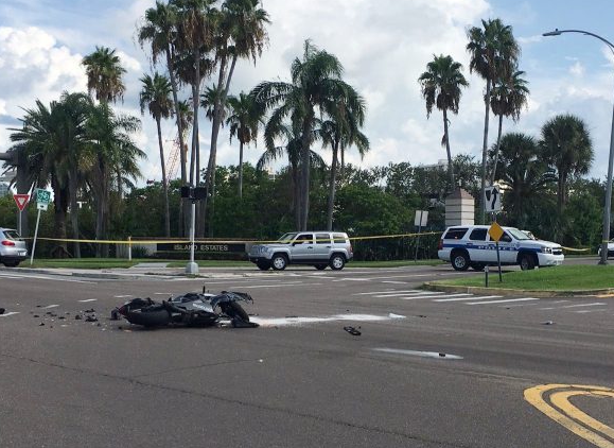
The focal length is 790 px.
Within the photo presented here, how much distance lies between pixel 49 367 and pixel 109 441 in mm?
3444

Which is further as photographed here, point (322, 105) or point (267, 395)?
point (322, 105)

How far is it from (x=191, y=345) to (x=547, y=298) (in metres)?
12.7

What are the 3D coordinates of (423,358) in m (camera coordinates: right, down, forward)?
(1.49, 1.72, 10.07)

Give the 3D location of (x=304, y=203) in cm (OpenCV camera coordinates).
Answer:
(-11, -111, 4230)

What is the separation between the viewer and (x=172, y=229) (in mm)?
57397

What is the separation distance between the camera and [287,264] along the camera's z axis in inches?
1301

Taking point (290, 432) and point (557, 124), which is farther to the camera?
point (557, 124)

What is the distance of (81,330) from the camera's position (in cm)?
1248

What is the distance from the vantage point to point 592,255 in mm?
51649

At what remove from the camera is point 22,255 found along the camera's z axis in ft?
107

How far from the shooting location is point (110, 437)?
6.26m

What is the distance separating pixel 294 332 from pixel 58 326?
3871mm

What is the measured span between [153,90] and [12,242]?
24.8 metres

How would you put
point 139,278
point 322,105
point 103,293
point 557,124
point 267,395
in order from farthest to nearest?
1. point 557,124
2. point 322,105
3. point 139,278
4. point 103,293
5. point 267,395

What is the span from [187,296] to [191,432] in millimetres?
6883

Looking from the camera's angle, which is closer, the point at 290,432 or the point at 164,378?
the point at 290,432

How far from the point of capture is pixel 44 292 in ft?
63.9

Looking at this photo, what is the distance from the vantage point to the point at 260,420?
678cm

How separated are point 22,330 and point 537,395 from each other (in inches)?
322

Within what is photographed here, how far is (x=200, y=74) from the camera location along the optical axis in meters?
47.4

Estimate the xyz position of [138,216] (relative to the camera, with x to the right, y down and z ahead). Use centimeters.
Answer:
(-1202, -58, 5668)

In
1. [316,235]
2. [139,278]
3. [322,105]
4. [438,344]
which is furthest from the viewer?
[322,105]
